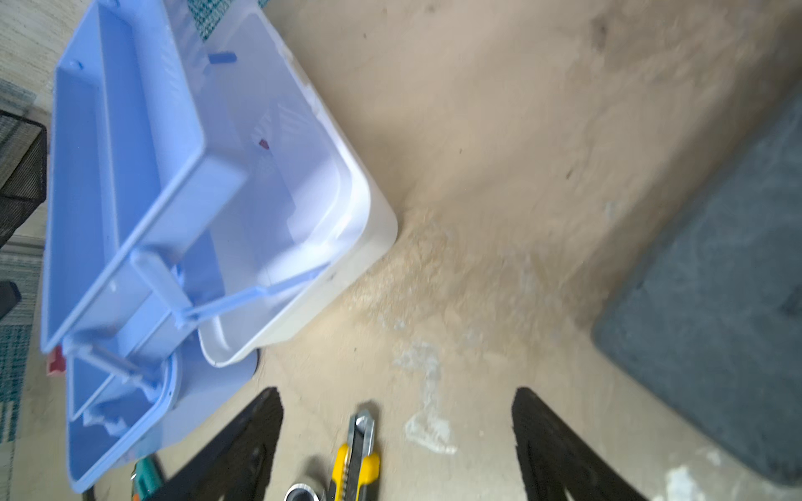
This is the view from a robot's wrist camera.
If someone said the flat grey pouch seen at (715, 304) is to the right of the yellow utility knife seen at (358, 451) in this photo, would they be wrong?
no
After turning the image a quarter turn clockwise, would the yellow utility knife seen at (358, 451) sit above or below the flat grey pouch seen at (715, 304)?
above
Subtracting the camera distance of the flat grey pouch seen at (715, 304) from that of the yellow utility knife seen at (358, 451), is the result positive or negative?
positive
